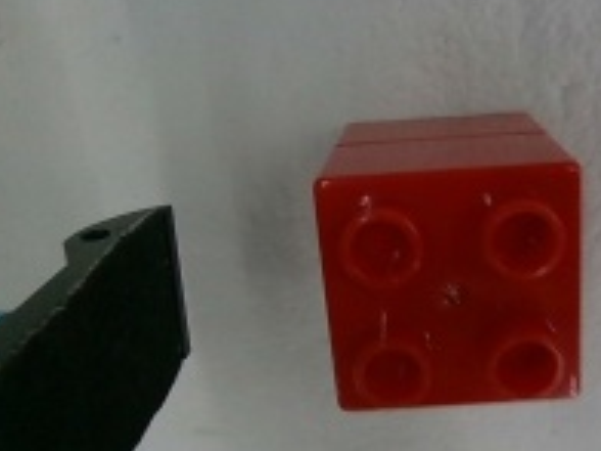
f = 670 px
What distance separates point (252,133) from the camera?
120 mm
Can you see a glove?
no
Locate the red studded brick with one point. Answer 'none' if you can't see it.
(452,280)
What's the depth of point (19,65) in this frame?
122 mm
